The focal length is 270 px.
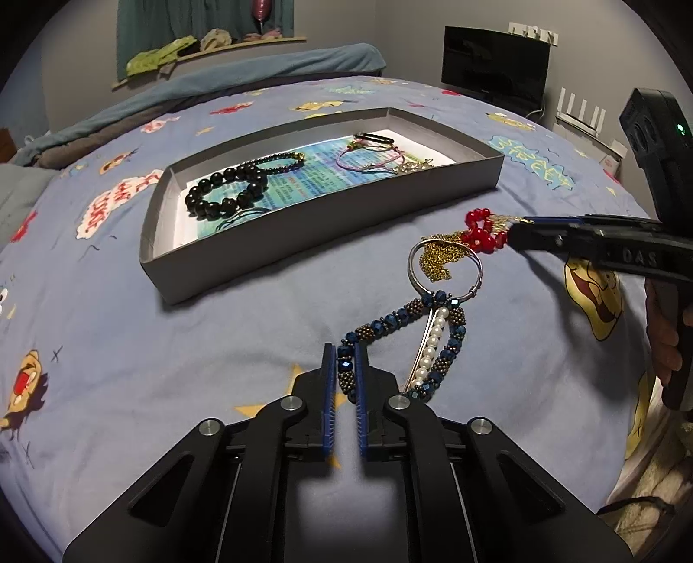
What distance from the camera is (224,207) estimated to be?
0.627 ft

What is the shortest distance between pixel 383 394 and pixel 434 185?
0.150 meters

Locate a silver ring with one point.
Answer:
(445, 272)

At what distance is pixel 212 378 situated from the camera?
4.25 inches

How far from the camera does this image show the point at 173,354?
0.116 m

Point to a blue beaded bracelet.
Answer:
(406,341)

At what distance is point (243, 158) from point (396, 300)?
0.247 meters

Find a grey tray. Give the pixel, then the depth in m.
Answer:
[328, 211], 0.151 m

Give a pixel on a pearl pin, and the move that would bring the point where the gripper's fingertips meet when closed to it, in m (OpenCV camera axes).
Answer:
(431,341), offset (0.040, -0.008, -0.010)

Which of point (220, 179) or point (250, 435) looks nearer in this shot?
point (250, 435)

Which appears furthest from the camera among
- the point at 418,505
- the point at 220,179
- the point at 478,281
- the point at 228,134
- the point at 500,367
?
the point at 228,134

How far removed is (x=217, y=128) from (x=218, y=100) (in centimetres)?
53.5

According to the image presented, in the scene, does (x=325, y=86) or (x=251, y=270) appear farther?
(x=325, y=86)

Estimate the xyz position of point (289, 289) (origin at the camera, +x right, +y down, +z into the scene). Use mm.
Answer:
(-31, 2, 142)

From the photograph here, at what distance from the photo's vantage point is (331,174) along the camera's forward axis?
233 millimetres

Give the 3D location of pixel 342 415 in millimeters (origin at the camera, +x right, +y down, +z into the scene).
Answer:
(-2, 54, 103)

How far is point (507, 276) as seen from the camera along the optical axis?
0.463ft

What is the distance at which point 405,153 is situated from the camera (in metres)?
0.264

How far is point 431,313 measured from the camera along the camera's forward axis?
0.130 m

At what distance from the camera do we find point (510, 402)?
0.331 feet

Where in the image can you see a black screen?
[494,64]

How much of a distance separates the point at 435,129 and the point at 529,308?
23.3 centimetres

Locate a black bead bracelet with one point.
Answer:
(225, 191)
